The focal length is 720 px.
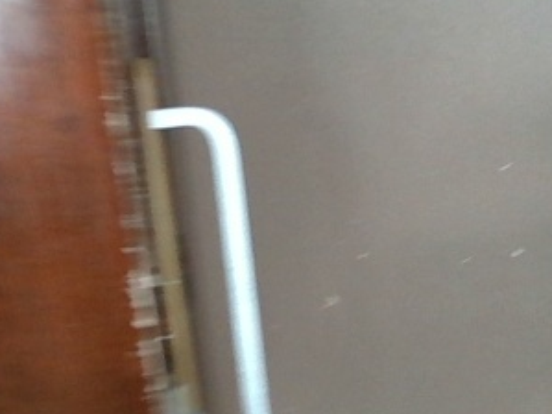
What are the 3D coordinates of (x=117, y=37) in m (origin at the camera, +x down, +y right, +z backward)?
(-0.054, -0.051, -0.227)

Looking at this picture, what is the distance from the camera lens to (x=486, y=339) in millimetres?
477

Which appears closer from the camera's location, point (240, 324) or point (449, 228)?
point (240, 324)

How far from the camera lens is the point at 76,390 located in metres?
0.244

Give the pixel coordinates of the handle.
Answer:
[231,296]

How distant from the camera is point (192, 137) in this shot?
0.439 m

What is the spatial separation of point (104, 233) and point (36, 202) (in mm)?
25

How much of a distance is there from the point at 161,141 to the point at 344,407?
265 millimetres

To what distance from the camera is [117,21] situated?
0.748 ft

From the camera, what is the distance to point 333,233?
457mm

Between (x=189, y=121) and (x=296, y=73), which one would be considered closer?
(x=189, y=121)

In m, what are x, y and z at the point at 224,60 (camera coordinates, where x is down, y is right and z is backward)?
(-0.088, -0.032, -0.431)

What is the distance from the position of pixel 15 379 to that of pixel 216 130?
0.121m

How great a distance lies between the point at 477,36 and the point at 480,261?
0.139 meters

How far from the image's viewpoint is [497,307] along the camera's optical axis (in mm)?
473

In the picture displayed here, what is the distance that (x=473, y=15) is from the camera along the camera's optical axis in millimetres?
434

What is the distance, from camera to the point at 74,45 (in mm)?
220
